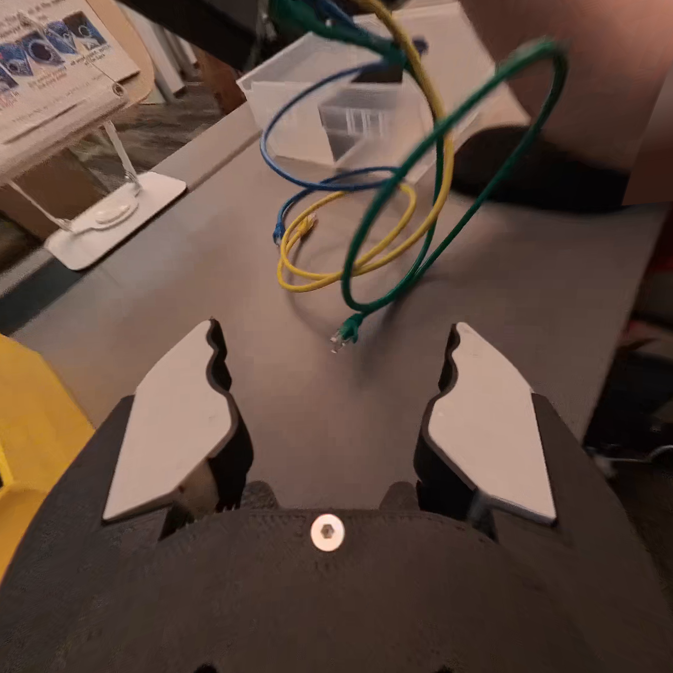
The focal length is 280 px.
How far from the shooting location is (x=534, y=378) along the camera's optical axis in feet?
0.668

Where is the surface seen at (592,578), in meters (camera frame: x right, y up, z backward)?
(0.043, -0.041, -0.048)

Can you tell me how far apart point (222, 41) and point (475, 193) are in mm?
274

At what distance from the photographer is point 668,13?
17.4 cm

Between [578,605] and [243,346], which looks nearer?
[578,605]

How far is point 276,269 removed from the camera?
32.8 cm

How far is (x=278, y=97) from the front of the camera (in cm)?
37.0

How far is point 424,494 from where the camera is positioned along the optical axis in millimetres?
180

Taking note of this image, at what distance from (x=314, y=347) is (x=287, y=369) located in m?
0.032

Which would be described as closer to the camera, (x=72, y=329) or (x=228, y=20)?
(x=228, y=20)

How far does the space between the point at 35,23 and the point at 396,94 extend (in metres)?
0.410

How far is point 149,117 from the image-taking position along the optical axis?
10.494 feet

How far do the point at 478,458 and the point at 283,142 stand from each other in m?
0.511

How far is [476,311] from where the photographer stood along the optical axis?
24.2 centimetres

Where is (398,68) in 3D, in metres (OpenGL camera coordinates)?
(0.085, 0.368, -0.388)

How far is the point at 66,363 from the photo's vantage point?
12.74 inches

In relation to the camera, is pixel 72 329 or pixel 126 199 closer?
pixel 72 329

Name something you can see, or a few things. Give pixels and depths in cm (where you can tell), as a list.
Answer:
- green cord (451,233)
- green plug (346,329): 22.5 cm
